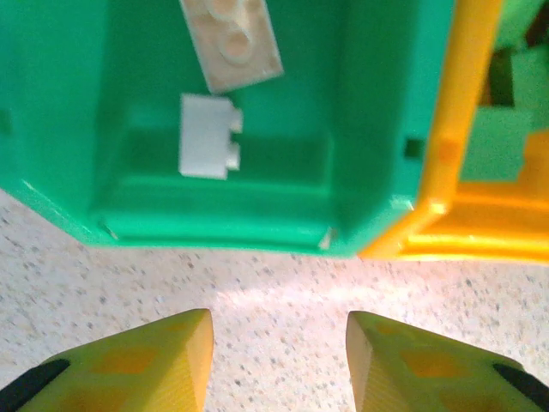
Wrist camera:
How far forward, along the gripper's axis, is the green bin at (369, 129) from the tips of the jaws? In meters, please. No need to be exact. 0.05m
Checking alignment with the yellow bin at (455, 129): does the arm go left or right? Right
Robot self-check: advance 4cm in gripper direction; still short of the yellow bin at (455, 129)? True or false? False
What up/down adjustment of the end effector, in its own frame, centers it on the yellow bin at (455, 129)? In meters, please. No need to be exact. Up: 0.05m
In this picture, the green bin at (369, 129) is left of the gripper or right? Right
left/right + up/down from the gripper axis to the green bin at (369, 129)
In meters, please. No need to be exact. Right: 0.03m and up: 0.04m
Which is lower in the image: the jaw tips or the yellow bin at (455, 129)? The jaw tips
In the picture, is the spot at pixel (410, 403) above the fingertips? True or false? False
